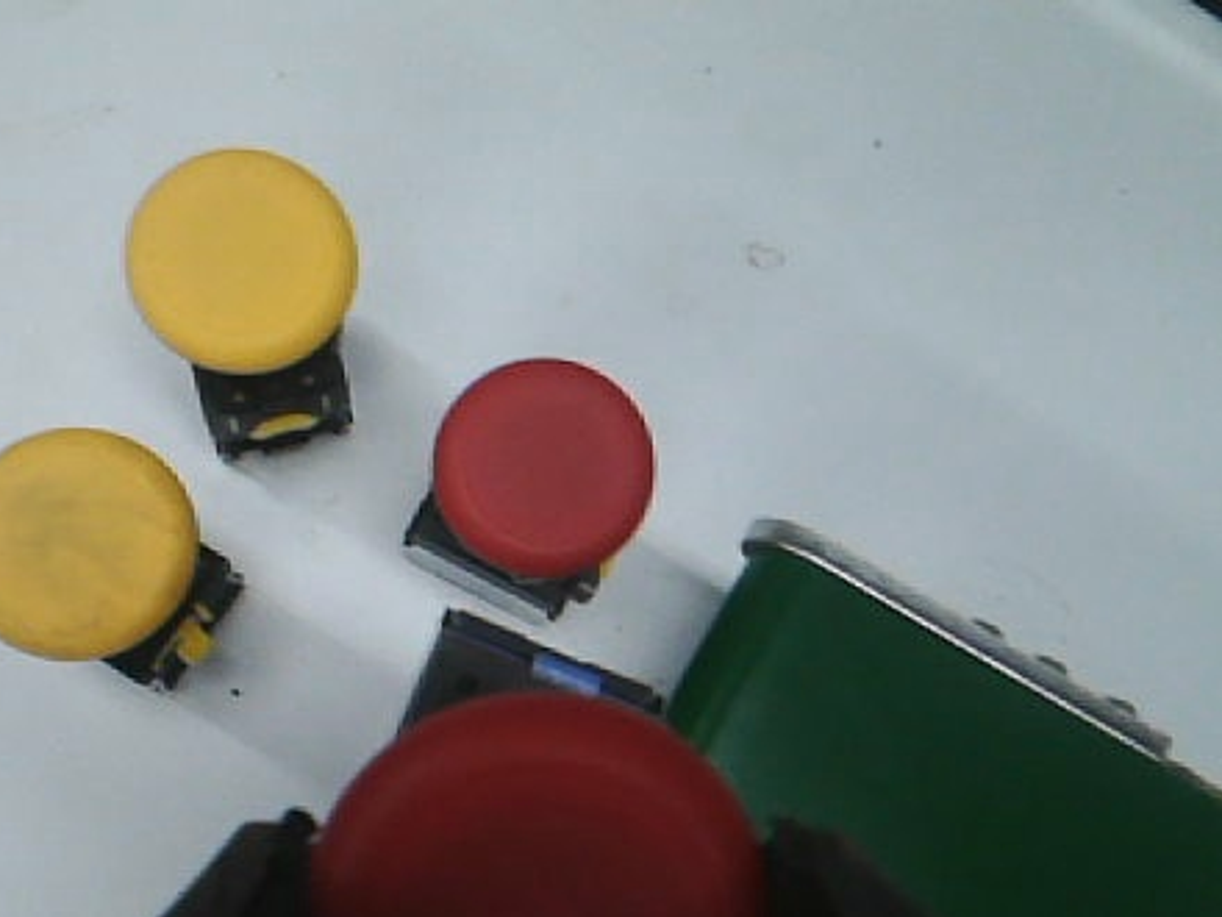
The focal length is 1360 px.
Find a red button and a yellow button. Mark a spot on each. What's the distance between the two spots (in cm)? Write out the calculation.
Red button: pixel (542, 445), depth ≈ 23.0 cm
Yellow button: pixel (240, 243), depth ≈ 22.8 cm
Difference across the image ≈ 6.1 cm
Depth difference = 23.0 - 22.8 = 0.2 cm
Total distance = √(difference across the image² + depth difference²) = √(6.1² + 0.2²) = 6.1 cm
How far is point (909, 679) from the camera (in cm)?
23.7
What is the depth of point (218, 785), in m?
0.288
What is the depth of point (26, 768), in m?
0.284
